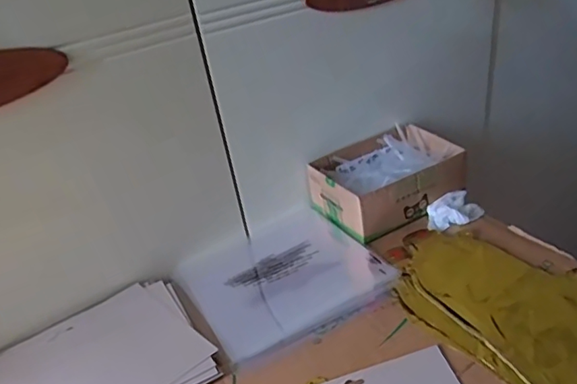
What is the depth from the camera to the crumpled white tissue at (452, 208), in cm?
71.0
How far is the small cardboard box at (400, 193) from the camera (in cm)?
74.9
